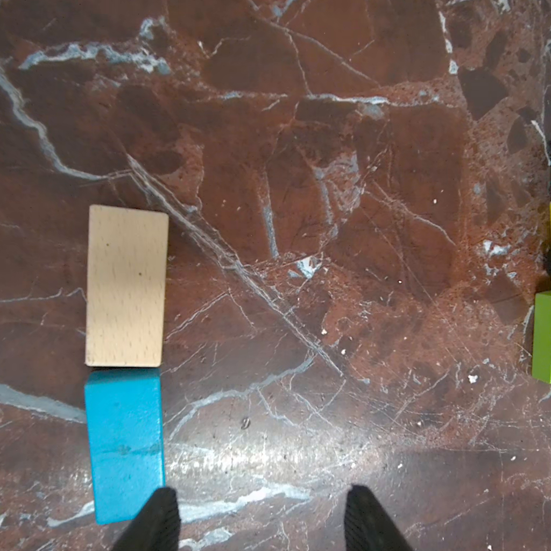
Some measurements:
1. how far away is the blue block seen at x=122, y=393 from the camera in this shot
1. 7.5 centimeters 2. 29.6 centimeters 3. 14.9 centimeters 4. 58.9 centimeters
3
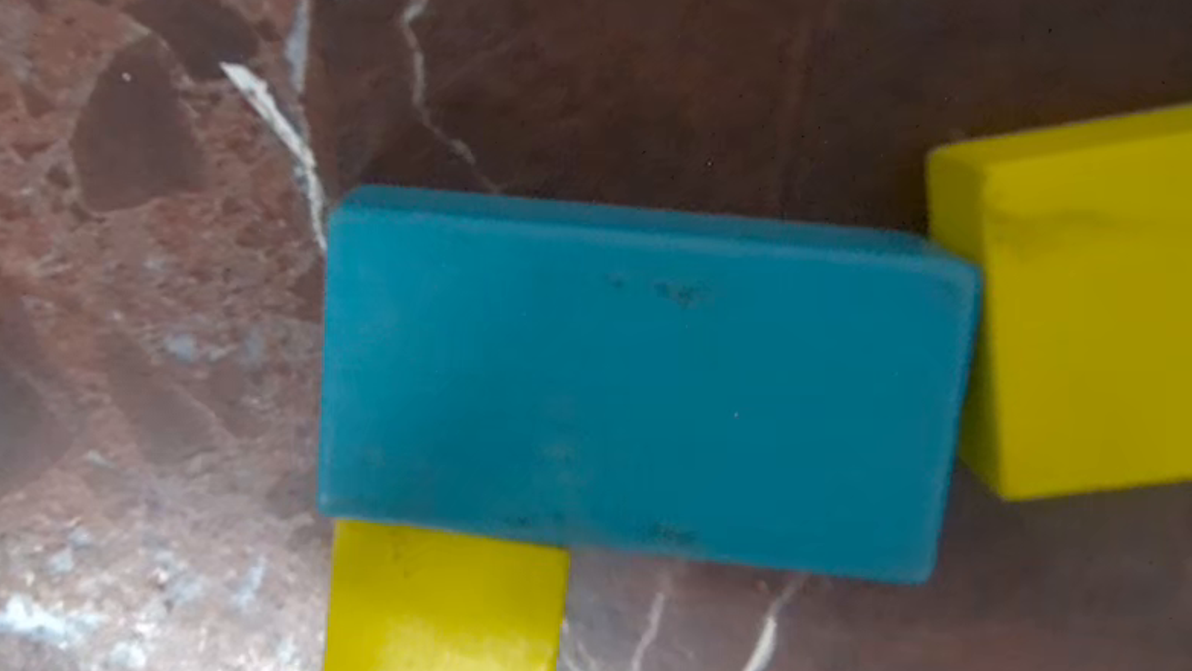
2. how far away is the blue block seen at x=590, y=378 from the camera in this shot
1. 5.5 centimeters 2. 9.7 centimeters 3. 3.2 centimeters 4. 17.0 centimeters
2
